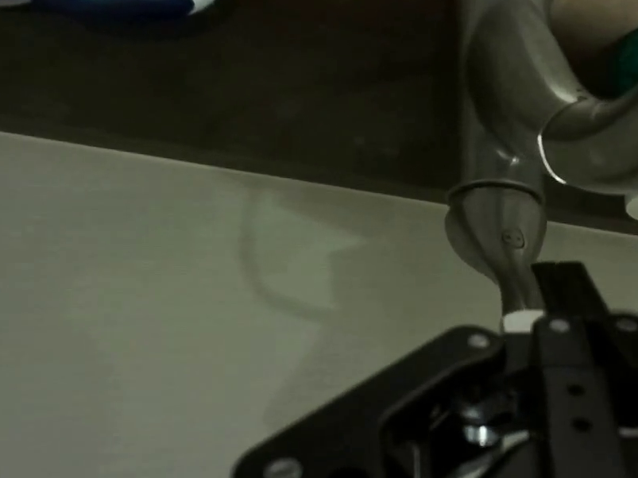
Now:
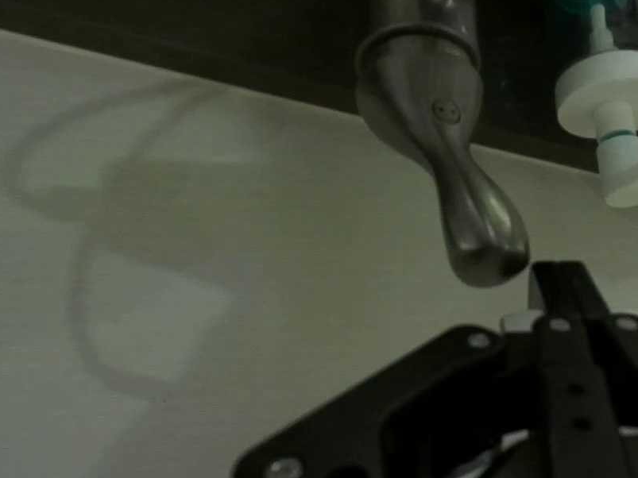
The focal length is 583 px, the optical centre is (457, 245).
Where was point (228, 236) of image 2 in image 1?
[350, 314]
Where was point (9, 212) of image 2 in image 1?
[200, 302]
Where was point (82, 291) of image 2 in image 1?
[247, 361]
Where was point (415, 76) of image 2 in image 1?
[488, 222]
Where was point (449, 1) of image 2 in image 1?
[513, 159]
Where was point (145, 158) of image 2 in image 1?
[290, 254]
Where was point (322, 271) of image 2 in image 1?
[422, 342]
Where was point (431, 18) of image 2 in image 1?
[500, 174]
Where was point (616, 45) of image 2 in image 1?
out of view
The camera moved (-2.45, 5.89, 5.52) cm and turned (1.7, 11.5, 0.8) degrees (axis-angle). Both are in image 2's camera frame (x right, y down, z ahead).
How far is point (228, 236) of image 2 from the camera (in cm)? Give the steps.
Match in image 1: (350, 314)
Lens distortion: small
Without the rotation = (350, 314) rotated by (-1.7, -11.5, -0.8) degrees = (223, 339)
Shift in y = 339 - 236 = 103 px
Pixels from centre = 339 - 245 = 94 px
Depth = (focal length * move down - pixels from centre * move ahead) / shift = (583 * 5.89 - 94 * 5.52) / 103 = (3433.87 - 518.88) / 103 = 2914.99 / 103 = 28.3 cm
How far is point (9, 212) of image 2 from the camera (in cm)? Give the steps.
Match in image 1: (200, 302)
Lens distortion: small
Without the rotation = (200, 302) rotated by (-1.7, -11.5, -0.8) degrees = (44, 332)
Shift in y = 332 - 212 = 120 px
Pixels from centre = 332 - 245 = 87 px
Depth = (focal length * move down - pixels from centre * move ahead) / shift = (583 * 5.89 - 87 * 5.52) / 120 = (3433.87 - 480.24) / 120 = 2953.63 / 120 = 24.6 cm
